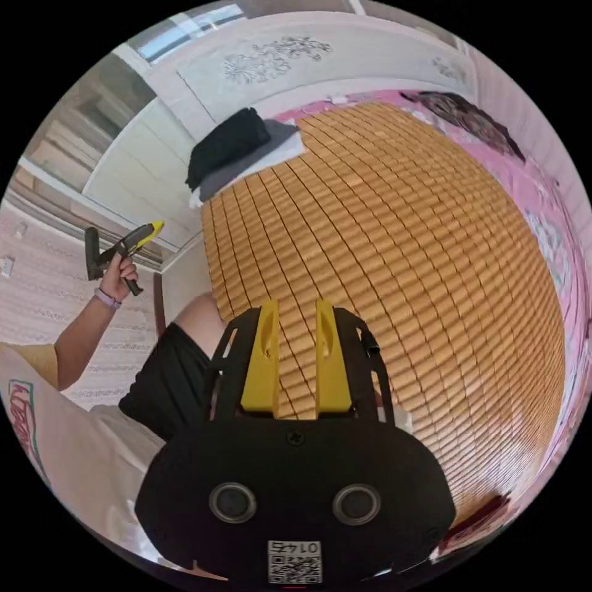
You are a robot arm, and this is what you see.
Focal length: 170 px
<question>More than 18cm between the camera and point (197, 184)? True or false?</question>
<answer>true</answer>
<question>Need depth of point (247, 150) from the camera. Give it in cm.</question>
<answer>~34.7cm</answer>
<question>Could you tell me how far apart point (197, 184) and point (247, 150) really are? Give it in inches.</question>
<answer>~7.2in</answer>
